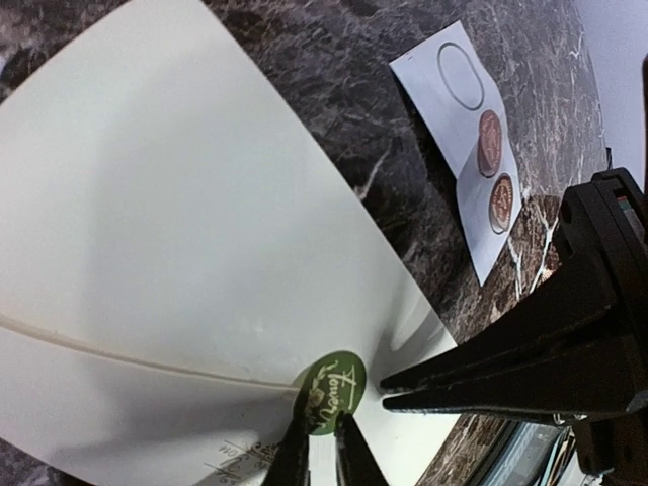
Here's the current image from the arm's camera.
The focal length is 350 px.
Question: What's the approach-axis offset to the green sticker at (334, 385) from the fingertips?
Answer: About 1.3 centimetres, forward only.

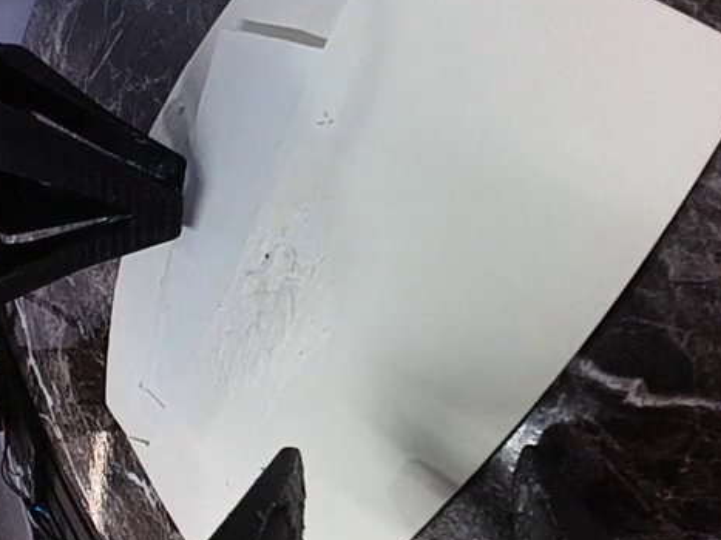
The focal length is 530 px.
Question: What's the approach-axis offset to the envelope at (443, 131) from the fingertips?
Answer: About 4.5 centimetres, forward only.

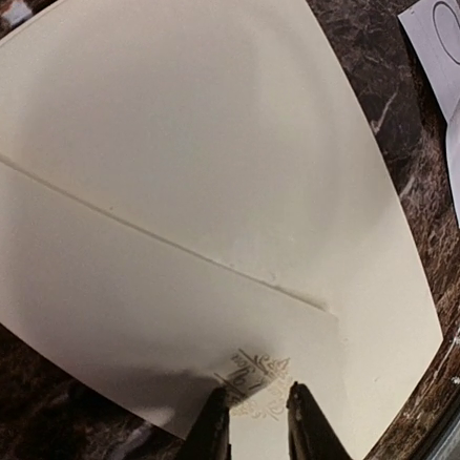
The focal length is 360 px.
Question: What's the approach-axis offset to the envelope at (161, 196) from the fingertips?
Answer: About 0.9 centimetres, forward only.

